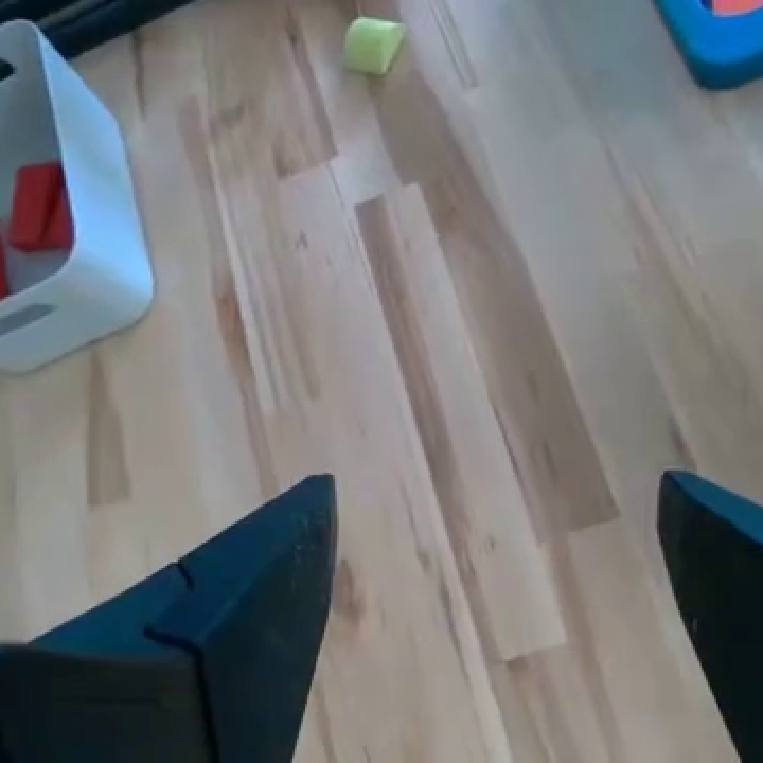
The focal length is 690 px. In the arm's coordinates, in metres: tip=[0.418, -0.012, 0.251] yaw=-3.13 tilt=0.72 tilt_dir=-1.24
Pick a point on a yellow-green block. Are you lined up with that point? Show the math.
Yellow-green block: pixel (374, 45)
Going straight down, the gripper lands at: (595, 570)
Gap right in the picture ~ -0.117 m
Gap up in the picture ~ 0.330 m
Picture right, in the arm's axes = (cos(yaw), sin(yaw)) = (cos(-3.13), sin(-3.13)) = (-1.000, -0.012)
Picture up, in the arm's axes = (-sin(yaw), cos(yaw)) = (0.012, -1.000)
Move = gap right * picture right + gap up * picture up = -0.117 * (-1.000, -0.012) + 0.330 * (0.012, -1.000) = (0.121, -0.329) m
Goal = tip + move = (0.418, -0.012) + (0.121, -0.329) = (0.539, -0.341) m
Distance to move = sqrt(0.121**2 + (-0.329)**2) = 0.351 m
Lined up (within 0.02 m)? 0.351 >= 0.02, so no
